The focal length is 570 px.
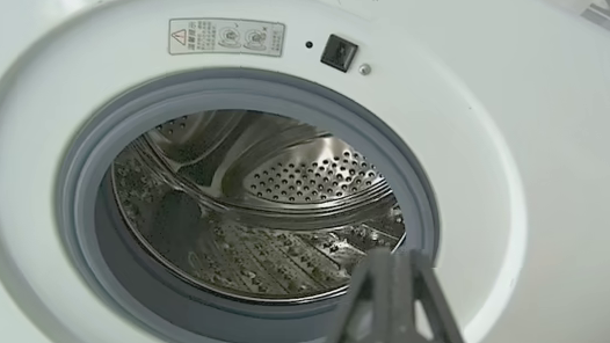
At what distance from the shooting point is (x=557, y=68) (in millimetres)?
411

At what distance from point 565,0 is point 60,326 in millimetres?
568

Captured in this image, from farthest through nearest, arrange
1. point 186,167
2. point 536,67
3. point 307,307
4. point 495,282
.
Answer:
point 186,167, point 307,307, point 495,282, point 536,67

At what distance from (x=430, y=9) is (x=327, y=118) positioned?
0.389 feet

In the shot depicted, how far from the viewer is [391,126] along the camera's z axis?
47.3 centimetres

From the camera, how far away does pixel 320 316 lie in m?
0.655

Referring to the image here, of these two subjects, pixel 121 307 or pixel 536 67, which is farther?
pixel 121 307

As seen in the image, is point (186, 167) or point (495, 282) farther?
point (186, 167)

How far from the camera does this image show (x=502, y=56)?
1.343 ft

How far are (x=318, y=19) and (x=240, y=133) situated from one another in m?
0.453

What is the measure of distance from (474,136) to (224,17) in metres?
0.211

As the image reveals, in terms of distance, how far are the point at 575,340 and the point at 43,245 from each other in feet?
1.771

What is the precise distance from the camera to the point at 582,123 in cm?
43.3

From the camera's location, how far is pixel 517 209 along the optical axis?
1.597 ft

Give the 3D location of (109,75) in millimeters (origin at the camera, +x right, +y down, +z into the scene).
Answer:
(-144, -69, 460)

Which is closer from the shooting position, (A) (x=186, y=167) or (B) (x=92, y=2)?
(B) (x=92, y=2)

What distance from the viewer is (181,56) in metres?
0.450

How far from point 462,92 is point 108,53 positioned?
0.260 meters

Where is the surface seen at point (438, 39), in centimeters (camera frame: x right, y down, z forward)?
(9.3, -9.2, 40.6)

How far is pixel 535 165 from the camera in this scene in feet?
1.493

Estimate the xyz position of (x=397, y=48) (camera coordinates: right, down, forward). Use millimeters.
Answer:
(67, -89, 426)

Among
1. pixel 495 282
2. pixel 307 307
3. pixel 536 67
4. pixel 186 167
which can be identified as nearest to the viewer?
pixel 536 67

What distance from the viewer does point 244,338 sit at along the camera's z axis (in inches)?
25.13
